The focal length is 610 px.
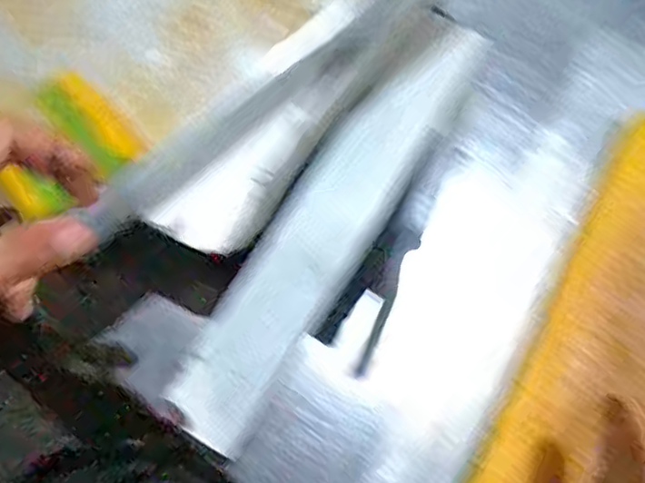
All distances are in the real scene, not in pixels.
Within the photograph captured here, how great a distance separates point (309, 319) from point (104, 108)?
0.25 meters

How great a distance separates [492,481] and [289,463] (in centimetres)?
17.0

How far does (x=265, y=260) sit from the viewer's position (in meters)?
0.54

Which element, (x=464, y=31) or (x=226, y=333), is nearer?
(x=226, y=333)

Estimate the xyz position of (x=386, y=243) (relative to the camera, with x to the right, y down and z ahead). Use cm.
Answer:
(5.9, 0.2, 56.6)

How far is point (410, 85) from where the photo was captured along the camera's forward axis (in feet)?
1.88

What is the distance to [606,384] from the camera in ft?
1.62

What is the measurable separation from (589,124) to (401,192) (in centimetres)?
21.4

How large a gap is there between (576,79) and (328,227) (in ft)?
0.98

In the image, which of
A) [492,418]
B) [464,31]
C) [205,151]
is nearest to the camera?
[205,151]

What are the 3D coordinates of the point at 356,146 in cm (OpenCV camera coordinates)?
(3.1, -8.7, 56.0)

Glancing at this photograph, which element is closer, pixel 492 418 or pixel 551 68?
pixel 492 418

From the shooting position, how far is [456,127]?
23.11 inches

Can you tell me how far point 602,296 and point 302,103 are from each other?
0.976ft

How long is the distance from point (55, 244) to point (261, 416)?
1.036 feet

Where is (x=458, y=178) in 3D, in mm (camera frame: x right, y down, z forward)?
(129, -60, 583)

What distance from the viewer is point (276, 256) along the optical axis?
0.54 meters

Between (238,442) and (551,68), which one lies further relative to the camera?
(551,68)

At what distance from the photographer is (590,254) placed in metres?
0.53

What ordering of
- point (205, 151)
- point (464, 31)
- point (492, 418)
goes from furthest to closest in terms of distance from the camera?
point (464, 31)
point (492, 418)
point (205, 151)

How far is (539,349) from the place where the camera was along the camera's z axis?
20.69 inches

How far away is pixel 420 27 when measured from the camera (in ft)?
1.85

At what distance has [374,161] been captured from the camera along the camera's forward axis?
0.56 m
